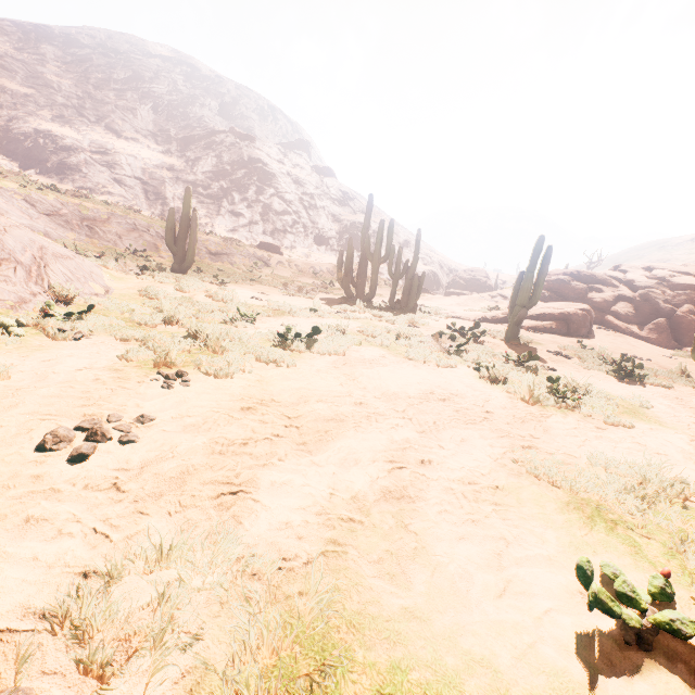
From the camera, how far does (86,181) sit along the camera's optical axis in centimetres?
3834

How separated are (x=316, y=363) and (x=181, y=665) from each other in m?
4.77

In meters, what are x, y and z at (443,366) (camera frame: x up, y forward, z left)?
(-0.39, 7.11, -1.97)

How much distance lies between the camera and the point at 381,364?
6.66m

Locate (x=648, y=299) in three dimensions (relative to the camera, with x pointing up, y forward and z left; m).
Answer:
(2.64, 18.97, -16.45)

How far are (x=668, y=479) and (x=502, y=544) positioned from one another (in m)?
2.43

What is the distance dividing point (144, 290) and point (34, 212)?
1310 centimetres

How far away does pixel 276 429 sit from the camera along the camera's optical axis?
3.44m

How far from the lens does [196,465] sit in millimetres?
2676

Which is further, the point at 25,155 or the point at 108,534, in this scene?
the point at 25,155

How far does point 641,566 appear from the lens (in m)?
2.28

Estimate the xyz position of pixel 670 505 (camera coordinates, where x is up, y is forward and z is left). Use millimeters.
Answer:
(-1401, 3082, -2865)

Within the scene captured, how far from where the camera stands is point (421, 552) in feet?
7.02

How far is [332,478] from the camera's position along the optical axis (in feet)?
9.13

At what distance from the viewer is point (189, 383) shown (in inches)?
168

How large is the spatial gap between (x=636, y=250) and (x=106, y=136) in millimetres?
102593

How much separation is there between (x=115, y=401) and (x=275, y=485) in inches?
83.6

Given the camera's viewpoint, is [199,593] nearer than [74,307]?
Yes

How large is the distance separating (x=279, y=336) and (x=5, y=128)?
57.0 meters

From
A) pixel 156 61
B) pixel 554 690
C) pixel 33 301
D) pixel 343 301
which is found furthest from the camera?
pixel 156 61

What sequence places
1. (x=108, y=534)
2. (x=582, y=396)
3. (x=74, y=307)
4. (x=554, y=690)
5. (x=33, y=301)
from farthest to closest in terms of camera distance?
(x=74, y=307), (x=33, y=301), (x=582, y=396), (x=108, y=534), (x=554, y=690)

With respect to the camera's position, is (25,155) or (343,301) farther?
(25,155)

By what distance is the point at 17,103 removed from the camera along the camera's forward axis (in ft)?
149
